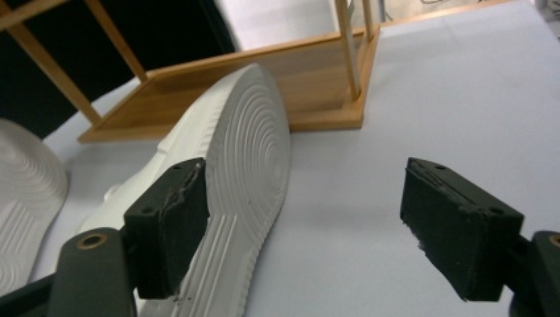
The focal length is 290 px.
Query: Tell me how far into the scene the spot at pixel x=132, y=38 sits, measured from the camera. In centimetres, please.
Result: about 155.1cm
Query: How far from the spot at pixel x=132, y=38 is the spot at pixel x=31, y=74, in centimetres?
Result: about 59.4cm
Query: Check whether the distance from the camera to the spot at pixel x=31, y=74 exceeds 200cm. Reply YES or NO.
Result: NO
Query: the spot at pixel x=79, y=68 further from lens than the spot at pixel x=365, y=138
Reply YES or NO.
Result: YES
